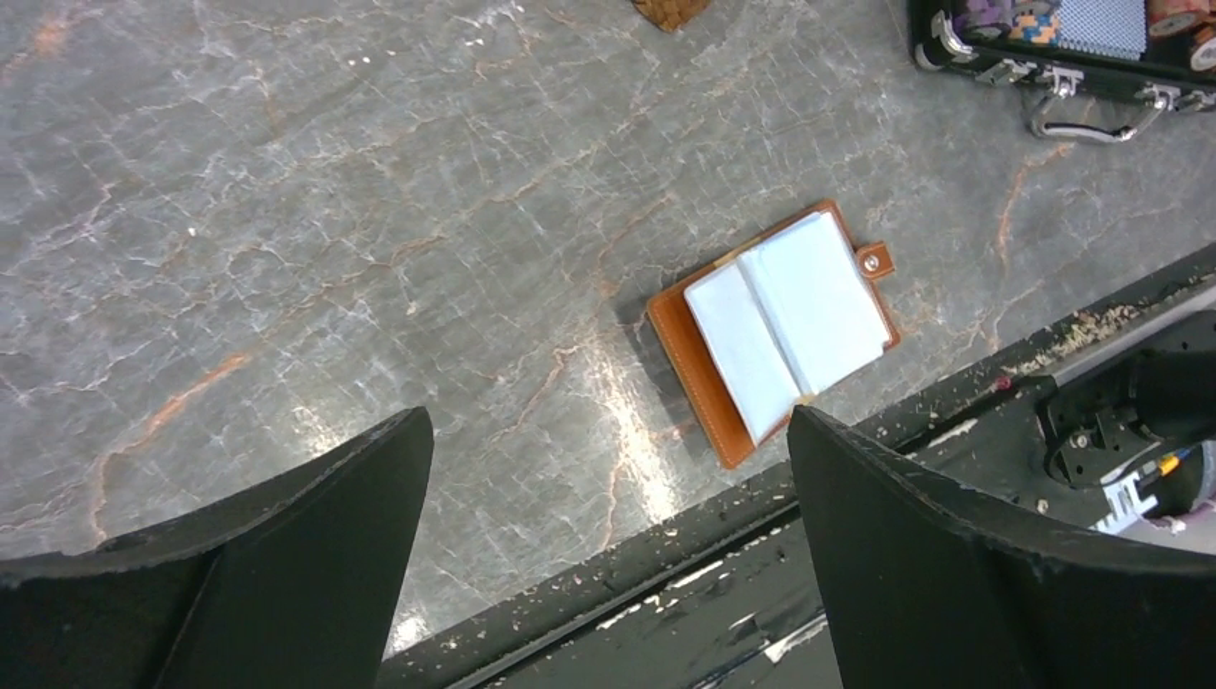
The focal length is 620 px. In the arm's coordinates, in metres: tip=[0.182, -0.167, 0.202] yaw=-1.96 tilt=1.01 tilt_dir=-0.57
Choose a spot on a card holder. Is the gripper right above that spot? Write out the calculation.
Card holder: at (668, 309)
Going straight down, the gripper lands at: (514, 417)
Offset right in the picture ≈ 0.076 m
Offset up in the picture ≈ 0.057 m
Picture right, in the arm's axes = (cos(yaw), sin(yaw)) = (cos(-1.96), sin(-1.96)) = (-0.379, -0.925)
Picture up, in the arm's axes = (-sin(yaw), cos(yaw)) = (0.925, -0.379)
Move = offset right × picture right + offset up × picture up = 0.076 × (-0.379, -0.925) + 0.057 × (0.925, -0.379) = (0.024, -0.092) m
Goal = tip + move = (0.182, -0.167) + (0.024, -0.092) = (0.206, -0.259) m
Length of the move = √(0.024² + (-0.092)²) = 0.095 m
Lined up (within 0.02 m)? 0.095 ≥ 0.02, so no
